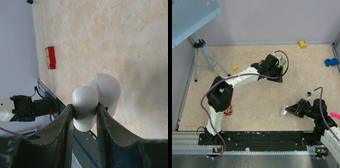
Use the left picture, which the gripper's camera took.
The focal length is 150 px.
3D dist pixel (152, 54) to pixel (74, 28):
206 millimeters
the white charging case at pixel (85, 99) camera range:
127 millimeters
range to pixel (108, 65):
220 millimeters
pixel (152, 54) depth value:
148 millimeters
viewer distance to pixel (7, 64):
767 millimeters
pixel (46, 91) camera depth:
650 millimeters
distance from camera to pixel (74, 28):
314 millimeters
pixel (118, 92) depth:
146 millimeters
